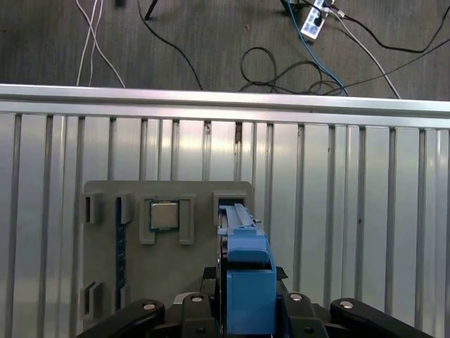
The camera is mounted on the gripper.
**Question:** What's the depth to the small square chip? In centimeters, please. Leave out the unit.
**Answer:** 33.3

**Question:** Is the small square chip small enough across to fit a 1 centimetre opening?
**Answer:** No.

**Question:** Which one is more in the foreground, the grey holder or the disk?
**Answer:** disk

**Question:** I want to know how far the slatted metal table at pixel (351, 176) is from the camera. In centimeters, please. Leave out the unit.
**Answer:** 35.8

